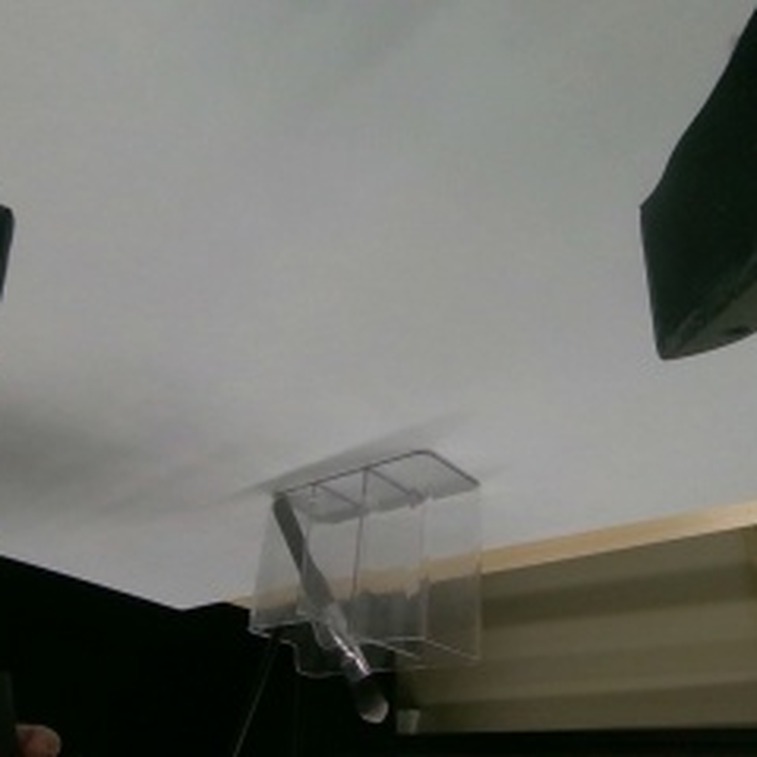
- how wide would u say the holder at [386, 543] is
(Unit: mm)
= 129
